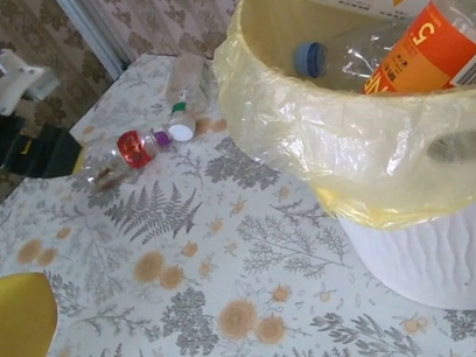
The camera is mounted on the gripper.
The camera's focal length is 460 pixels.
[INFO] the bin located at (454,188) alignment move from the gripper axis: right: 10.1 centimetres, down: 7.2 centimetres
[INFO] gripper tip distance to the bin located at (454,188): 19.1 centimetres
